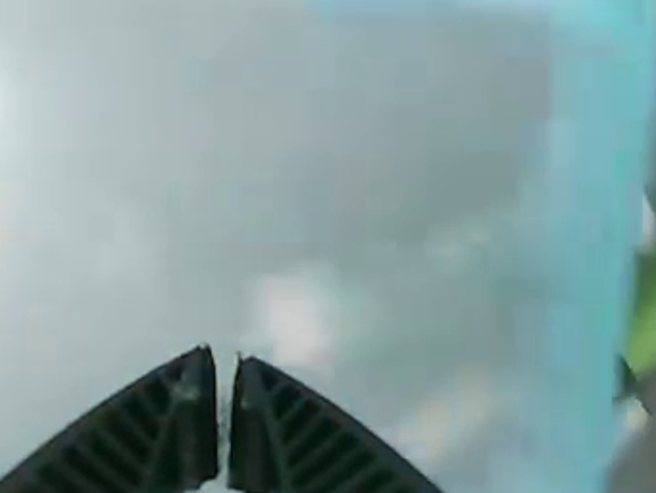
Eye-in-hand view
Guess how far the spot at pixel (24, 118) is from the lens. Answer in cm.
Around 17.8 centimeters
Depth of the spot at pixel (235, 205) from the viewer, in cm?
Around 18.6 centimeters
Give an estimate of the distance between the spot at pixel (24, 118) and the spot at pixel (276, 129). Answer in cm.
Around 5.3 centimeters
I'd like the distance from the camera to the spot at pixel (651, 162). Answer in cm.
Around 19.9 centimeters
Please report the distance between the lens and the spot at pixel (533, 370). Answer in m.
Around 0.199 meters
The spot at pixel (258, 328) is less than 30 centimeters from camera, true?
Yes
